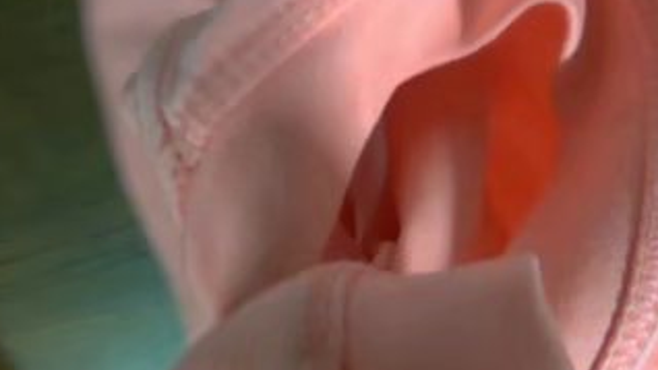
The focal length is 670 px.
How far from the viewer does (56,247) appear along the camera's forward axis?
0.242 meters

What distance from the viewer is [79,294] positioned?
0.807ft

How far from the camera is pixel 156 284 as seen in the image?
0.239 m

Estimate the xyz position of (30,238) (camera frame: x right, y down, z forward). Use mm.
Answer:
(-101, 19, 243)

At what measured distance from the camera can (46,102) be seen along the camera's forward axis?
0.740ft

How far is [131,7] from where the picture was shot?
0.209 metres

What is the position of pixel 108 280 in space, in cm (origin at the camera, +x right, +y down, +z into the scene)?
(-7.5, 3.3, 24.2)

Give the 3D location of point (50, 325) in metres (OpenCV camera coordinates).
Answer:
(-0.099, 0.051, 0.252)

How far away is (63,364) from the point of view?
25.7 cm

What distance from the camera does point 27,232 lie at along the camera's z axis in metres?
0.242

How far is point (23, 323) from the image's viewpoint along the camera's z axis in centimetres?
25.4

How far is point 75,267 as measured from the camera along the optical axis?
0.797 feet
